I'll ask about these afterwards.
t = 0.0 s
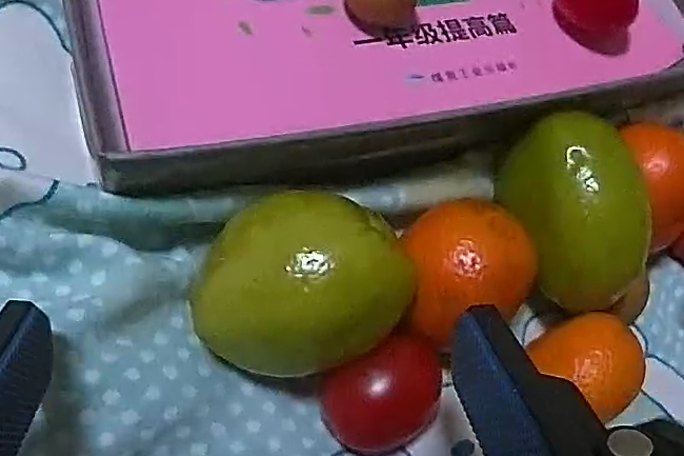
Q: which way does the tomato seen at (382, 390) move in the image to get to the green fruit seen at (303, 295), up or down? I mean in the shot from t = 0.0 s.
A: Up
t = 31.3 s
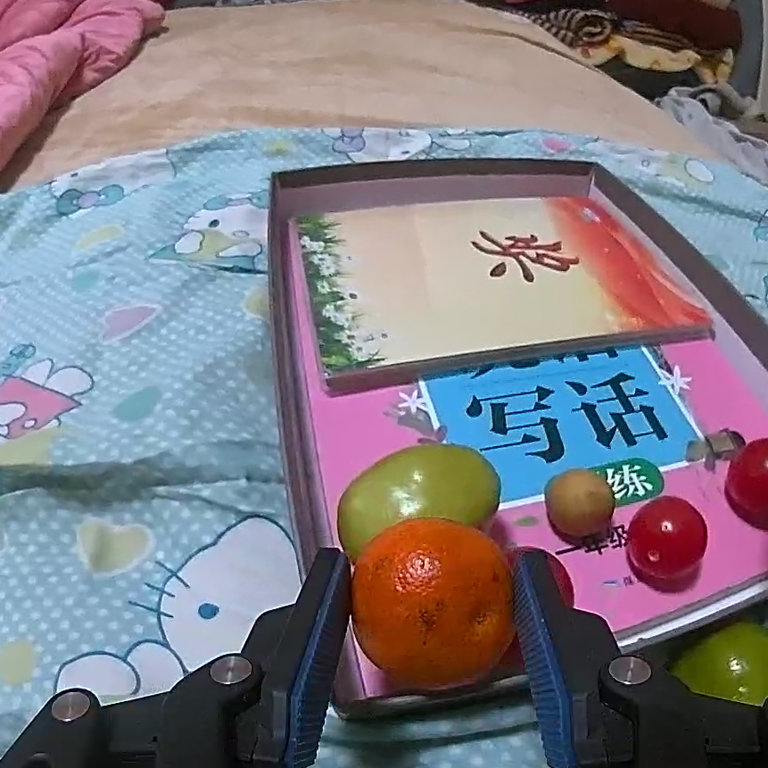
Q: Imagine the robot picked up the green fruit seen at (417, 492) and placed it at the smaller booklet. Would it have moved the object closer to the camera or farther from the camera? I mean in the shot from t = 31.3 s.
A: Farther
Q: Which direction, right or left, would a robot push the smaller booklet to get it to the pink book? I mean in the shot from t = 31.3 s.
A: Left
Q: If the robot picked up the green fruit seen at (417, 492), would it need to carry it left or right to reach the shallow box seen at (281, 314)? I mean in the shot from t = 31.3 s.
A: Left
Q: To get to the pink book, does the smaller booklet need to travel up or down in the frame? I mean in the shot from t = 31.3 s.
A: Down
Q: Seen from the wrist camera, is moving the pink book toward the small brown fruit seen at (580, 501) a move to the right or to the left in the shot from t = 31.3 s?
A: Right
